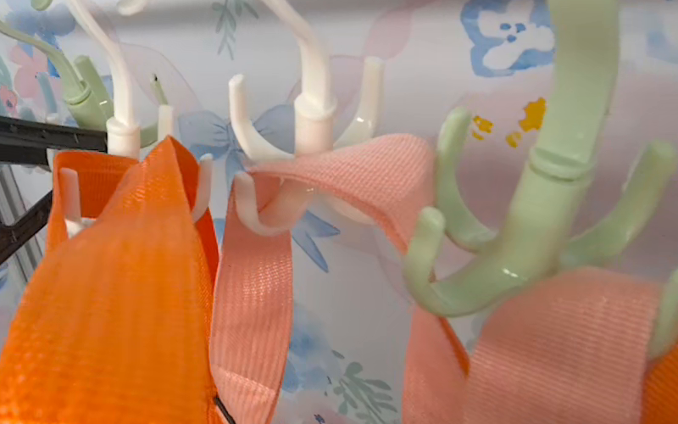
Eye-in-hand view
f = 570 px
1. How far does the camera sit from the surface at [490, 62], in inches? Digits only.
16.1
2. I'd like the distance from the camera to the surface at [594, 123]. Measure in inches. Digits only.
6.7
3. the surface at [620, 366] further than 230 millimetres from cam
No
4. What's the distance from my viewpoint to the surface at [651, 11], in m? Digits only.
0.369
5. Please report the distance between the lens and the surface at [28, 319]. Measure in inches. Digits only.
2.9
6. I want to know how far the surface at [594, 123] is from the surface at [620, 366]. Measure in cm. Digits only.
5.7
